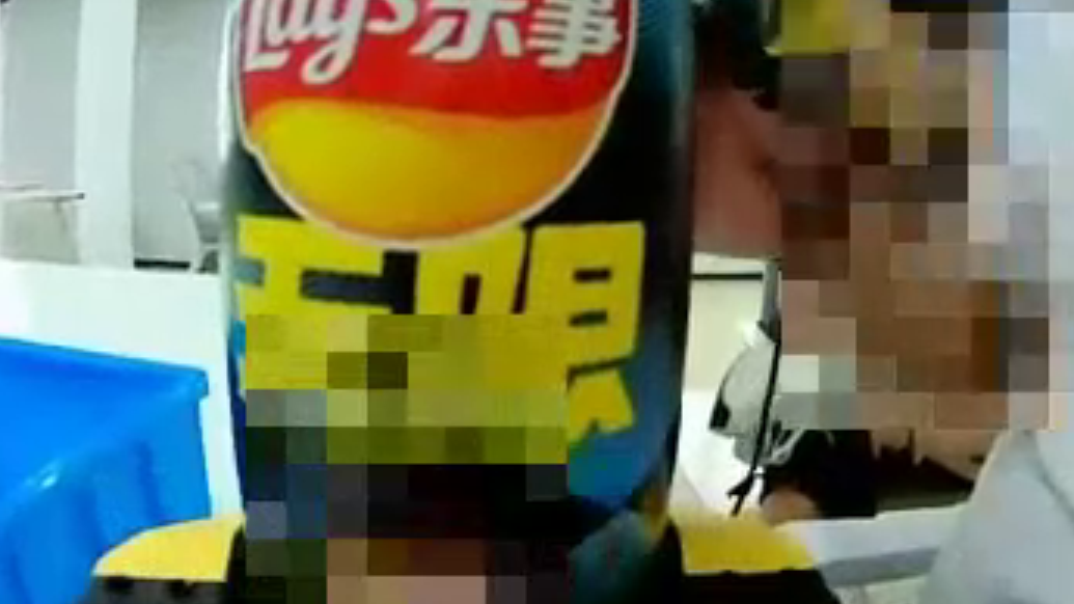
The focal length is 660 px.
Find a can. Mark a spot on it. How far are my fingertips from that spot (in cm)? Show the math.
Where the fingertips would meet: pixel (441, 460), depth ≈ 12.4 cm
Can: pixel (456, 7), depth ≈ 5.7 cm
Ahead = object depth - fingertip depth = 5.7 - 12.4 = -6.7 cm
Right of the fingertips ≈ 0.3 cm
Down from the fingertips ≈ -6.8 cm
Straight-line distance = sqrt(ahead^2 + right^2 + down^2) = sqrt((-6.7)^2 + 0.3^2 + (-6.8)^2) = 9.6 cm
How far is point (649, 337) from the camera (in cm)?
6.6
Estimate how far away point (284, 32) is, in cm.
6.1
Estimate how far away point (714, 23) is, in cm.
19.7
